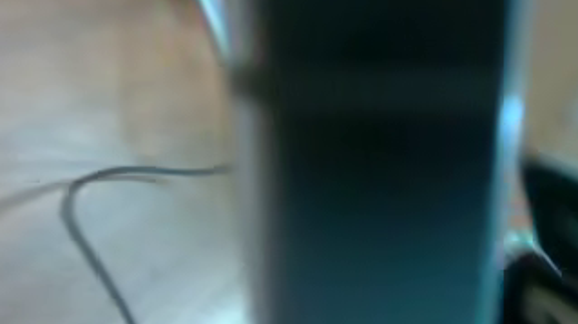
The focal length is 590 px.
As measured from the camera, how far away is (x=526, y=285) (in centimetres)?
14.5

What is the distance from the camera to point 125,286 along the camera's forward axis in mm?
427

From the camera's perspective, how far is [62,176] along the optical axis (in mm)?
406

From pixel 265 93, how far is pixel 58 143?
0.390 meters

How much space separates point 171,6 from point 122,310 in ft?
0.820

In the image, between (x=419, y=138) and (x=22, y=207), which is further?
(x=22, y=207)

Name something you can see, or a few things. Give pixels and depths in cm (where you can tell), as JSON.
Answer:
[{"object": "thin cable", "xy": [124, 308]}, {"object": "phone", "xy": [379, 198], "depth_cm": 4.8}]

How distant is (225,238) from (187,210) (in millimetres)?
45

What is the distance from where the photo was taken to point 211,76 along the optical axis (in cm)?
53.6

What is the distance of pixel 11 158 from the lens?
1.259 feet

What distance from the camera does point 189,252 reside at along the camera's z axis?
18.72 inches

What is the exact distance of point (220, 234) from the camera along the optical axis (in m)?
0.506

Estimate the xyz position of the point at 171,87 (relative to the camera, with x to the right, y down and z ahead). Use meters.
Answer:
(-0.092, -0.060, 0.496)

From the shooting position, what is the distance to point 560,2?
0.764 meters

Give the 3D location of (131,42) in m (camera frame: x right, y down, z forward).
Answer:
(-0.117, -0.091, 0.472)

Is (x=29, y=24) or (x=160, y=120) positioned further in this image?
(x=160, y=120)

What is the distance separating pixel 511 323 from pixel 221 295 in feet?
1.223

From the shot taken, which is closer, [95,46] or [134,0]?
[95,46]
